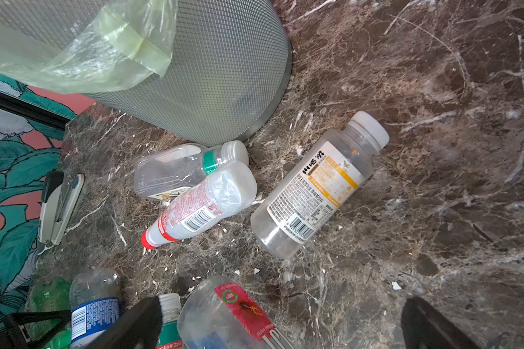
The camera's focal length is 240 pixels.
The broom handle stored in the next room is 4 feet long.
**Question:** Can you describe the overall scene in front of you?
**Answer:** Several plastic bottles lie on a dark brown, marbled surface with pale veins. A grey mesh bin with a translucent plastic liner stands near the top, and a colourful leaf pattern shows along the left side. Small white specks are scattered over the surface.

**Question:** What distance separates the orange label at pixel <314, 192> from the camera (mm)? Reply in plain English.
**Answer:** From the lens, the orange label at pixel <314, 192> is about 217 millimetres away.

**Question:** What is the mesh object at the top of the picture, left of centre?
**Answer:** A mesh waste bin

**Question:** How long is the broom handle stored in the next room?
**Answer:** 4 feet

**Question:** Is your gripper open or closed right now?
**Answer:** Open

**Question:** The orange label at pixel <314, 192> is to the right of the end effector, true? Yes or no?
**Answer:** yes

